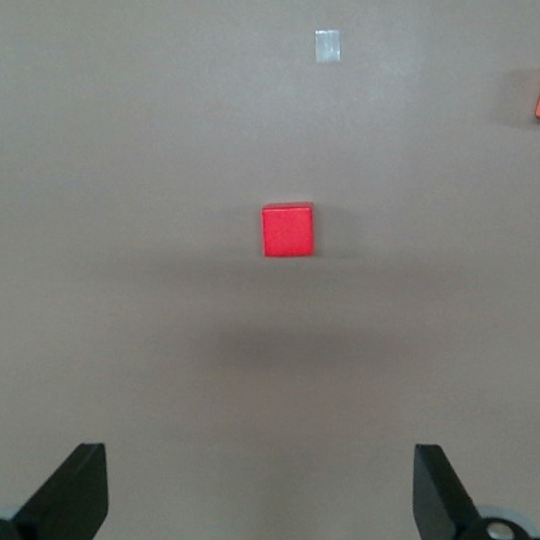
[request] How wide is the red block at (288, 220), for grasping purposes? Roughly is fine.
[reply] approx. 0.05 m
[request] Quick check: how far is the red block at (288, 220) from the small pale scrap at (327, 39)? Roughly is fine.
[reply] approx. 0.18 m
